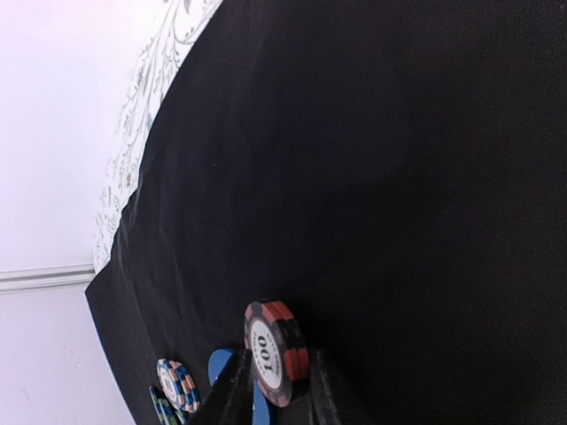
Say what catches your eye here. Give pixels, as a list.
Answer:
- blue disc (220, 363)

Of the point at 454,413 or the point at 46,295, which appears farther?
the point at 46,295

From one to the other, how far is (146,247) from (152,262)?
0.015 m

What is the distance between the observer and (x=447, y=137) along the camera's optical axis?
63 millimetres

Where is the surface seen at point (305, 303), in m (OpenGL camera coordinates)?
(0.008, -0.032, -0.098)

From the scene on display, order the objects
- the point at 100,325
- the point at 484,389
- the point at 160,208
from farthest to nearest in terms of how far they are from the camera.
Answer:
the point at 100,325
the point at 160,208
the point at 484,389

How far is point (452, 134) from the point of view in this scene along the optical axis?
62 mm

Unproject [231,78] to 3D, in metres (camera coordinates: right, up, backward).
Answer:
(-0.021, 0.057, -0.123)

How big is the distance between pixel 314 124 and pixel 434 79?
40 millimetres

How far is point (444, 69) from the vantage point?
61 millimetres

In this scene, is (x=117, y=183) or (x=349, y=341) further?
(x=117, y=183)

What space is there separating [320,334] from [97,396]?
19.56 inches

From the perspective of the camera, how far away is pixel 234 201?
12.4cm

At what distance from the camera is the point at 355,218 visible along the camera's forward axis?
83 mm

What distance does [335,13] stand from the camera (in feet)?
0.269

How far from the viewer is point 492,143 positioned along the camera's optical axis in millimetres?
55

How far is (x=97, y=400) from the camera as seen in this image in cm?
36.3

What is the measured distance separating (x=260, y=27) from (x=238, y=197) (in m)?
0.072
